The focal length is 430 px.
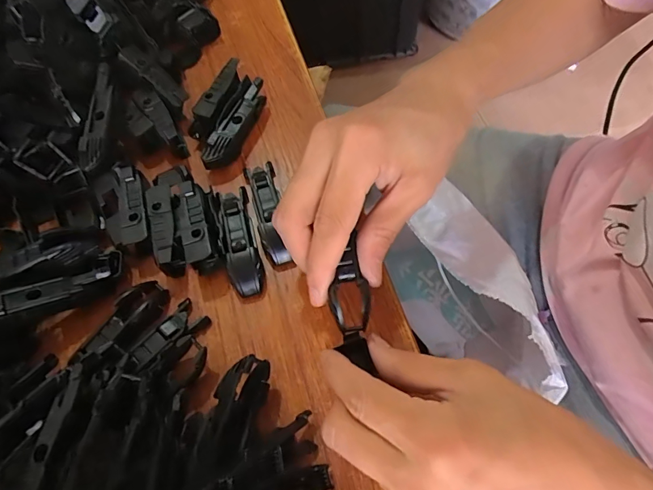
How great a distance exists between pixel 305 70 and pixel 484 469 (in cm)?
28.7

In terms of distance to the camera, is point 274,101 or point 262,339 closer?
point 262,339

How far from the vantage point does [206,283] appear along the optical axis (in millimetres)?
252

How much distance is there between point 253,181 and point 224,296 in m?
0.075

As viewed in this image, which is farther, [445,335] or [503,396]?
[445,335]

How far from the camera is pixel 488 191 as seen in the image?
0.415 m

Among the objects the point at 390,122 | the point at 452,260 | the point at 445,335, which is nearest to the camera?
the point at 390,122

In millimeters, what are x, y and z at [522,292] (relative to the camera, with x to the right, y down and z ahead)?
(142, 35, 309)

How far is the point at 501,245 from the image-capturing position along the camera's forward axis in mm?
348

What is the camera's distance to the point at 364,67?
114.1 centimetres

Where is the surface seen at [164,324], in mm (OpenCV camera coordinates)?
(-88, 43, 232)

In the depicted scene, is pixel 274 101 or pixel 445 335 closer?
pixel 274 101

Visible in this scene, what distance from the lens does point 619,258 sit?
29.9 cm

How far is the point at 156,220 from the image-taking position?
0.816 ft

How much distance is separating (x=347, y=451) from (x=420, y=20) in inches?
47.09

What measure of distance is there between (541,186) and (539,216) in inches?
1.19

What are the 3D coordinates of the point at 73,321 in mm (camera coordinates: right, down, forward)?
(-147, 44, 248)

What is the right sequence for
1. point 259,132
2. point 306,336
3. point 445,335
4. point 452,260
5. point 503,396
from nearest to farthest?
point 503,396 < point 306,336 < point 259,132 < point 452,260 < point 445,335

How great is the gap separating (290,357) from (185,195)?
0.112 metres

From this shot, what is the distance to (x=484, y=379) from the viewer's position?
17.9 cm

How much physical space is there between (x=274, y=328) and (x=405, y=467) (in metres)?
0.109

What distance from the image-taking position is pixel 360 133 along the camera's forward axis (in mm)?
185

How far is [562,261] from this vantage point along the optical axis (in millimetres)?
336
